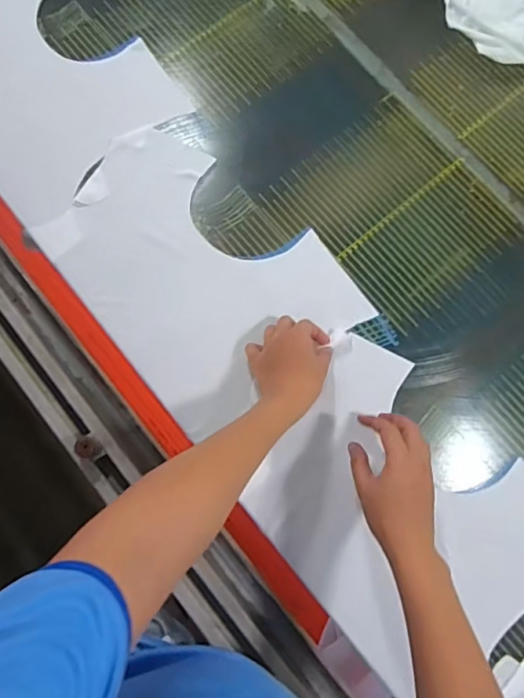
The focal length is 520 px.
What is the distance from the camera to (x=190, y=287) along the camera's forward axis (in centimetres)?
70.0

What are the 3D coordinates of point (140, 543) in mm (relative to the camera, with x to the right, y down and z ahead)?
(-89, 140, 377)

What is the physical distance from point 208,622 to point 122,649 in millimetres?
329

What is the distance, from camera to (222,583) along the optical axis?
0.607 meters

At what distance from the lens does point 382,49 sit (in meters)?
0.774

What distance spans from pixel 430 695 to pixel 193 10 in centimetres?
89.5

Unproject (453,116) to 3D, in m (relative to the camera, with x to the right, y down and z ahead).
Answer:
(0.278, -0.340, 0.754)

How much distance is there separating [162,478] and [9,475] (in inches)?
49.93

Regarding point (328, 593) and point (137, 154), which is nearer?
point (328, 593)

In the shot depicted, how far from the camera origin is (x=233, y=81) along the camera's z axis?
0.755 m

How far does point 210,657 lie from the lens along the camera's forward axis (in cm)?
49.2

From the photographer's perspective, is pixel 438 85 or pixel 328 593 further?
pixel 438 85

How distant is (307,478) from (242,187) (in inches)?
15.74

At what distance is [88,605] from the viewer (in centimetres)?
29.5

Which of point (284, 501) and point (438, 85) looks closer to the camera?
point (284, 501)

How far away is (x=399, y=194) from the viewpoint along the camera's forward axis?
0.734 m

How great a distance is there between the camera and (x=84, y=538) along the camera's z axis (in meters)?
0.369

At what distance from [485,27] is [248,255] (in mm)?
508

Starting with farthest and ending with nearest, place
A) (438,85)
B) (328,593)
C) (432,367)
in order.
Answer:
(438,85) → (432,367) → (328,593)

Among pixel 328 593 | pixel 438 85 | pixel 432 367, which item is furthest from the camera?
pixel 438 85

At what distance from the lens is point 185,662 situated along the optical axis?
472mm

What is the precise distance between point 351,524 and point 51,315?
0.471 meters

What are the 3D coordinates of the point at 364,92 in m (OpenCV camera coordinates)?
(0.151, -0.381, 0.762)
